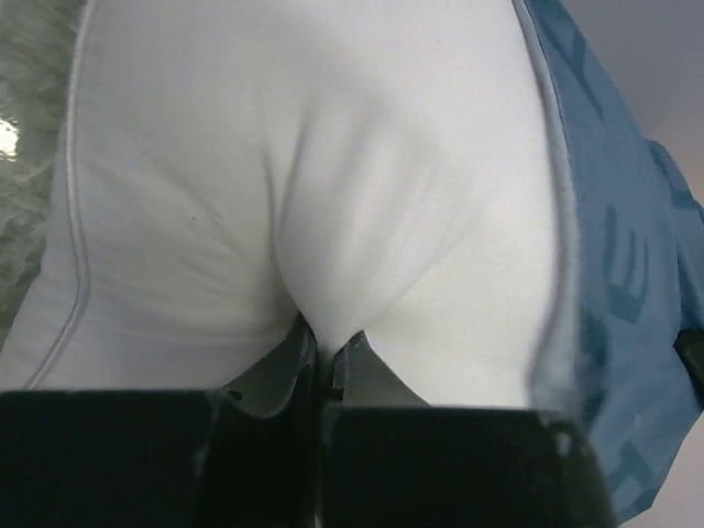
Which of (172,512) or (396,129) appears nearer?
(172,512)

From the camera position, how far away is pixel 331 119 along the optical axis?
14.8 cm

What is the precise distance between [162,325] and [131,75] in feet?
0.327

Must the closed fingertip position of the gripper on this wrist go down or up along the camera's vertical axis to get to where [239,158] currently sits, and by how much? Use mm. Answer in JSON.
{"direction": "up", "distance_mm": 57}

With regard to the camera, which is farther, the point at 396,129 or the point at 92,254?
the point at 92,254

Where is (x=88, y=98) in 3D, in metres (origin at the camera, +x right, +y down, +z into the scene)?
(-0.107, -0.069, 0.174)

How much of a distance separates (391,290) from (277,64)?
0.292 feet

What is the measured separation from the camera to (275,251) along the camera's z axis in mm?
154

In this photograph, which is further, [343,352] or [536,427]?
[343,352]

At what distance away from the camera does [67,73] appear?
0.198 m

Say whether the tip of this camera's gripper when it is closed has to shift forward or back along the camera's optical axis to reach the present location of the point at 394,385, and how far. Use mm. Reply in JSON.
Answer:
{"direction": "back", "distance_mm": 66}

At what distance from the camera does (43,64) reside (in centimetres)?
19.2

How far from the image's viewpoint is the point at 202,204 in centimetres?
16.0

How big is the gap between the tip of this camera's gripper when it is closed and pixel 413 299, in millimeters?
31

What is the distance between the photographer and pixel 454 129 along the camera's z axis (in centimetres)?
16.4

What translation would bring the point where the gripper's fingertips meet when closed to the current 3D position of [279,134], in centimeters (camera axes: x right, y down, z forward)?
(-1.9, -6.4, 0.2)

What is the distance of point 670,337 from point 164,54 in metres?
0.312

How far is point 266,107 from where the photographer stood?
0.498 feet

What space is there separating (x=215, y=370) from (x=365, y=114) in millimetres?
109

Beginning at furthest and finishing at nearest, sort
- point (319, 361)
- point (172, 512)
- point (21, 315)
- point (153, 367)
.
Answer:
point (21, 315), point (153, 367), point (319, 361), point (172, 512)

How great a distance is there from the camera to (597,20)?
42.9cm

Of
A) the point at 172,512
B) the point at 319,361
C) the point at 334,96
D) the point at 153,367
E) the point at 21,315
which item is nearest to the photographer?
the point at 172,512

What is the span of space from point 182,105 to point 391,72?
7.9 centimetres

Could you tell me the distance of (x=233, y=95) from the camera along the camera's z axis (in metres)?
0.155

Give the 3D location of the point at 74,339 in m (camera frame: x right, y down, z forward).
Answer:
(-0.118, 0.031, 0.182)

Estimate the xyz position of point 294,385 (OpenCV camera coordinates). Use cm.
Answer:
(-1.1, 2.3, 8.2)

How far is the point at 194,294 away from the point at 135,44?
102 mm
